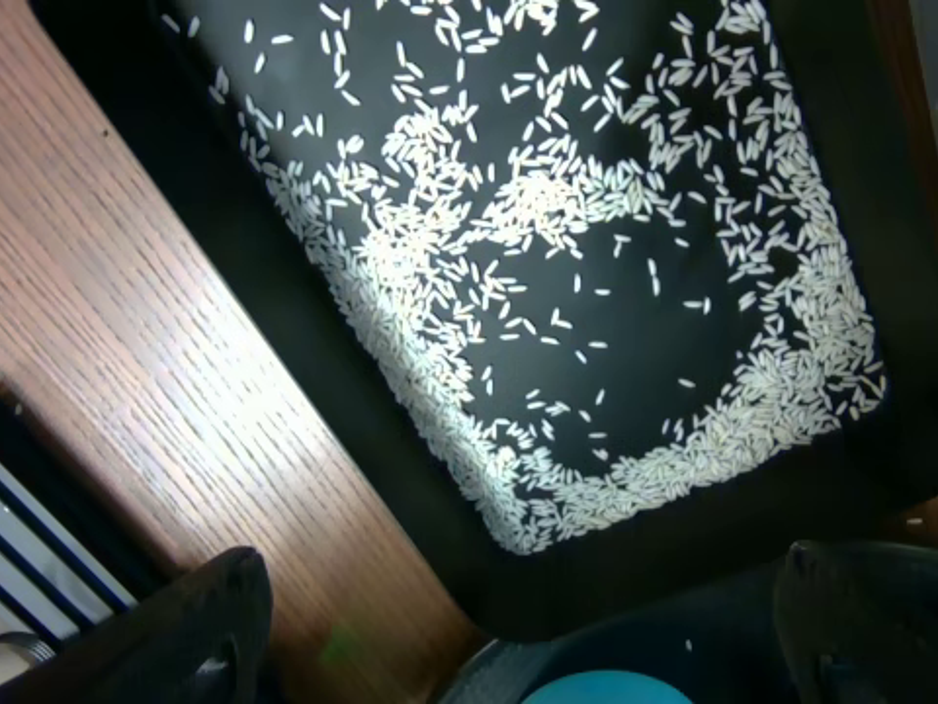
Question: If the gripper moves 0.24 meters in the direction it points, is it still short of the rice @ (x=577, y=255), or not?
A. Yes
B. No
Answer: B.

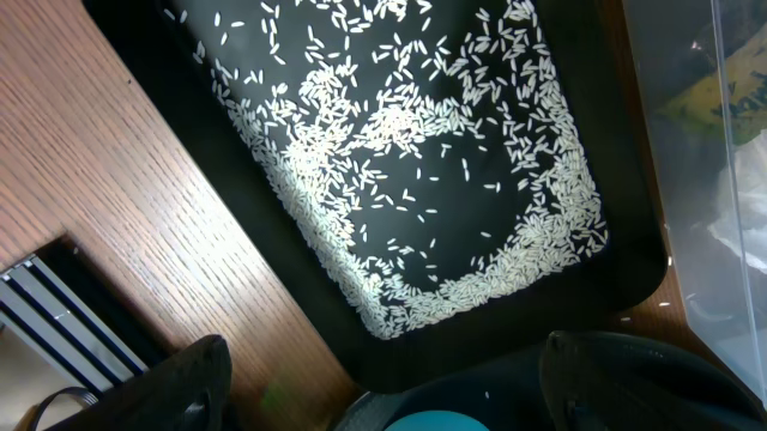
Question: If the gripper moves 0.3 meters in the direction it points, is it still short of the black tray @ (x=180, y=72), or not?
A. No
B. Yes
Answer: A.

